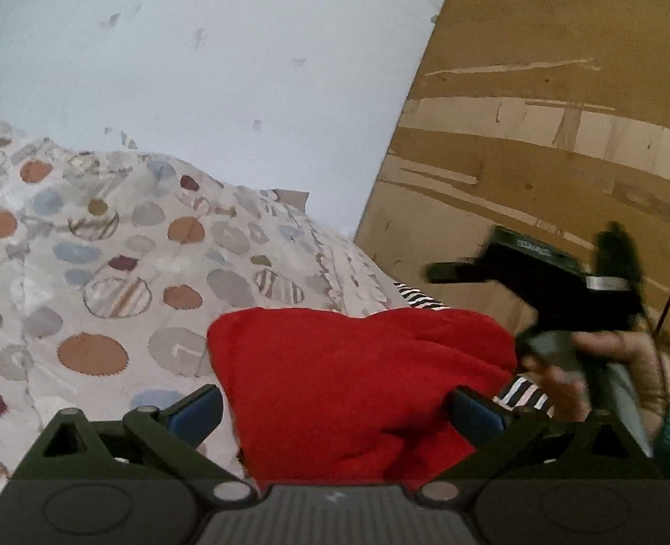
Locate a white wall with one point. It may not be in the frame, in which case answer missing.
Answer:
(x=189, y=66)
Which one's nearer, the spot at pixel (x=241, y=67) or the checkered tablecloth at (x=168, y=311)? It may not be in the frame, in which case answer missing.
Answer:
missing
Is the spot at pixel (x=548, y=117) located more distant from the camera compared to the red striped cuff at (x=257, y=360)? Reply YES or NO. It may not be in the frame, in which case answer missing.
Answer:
missing
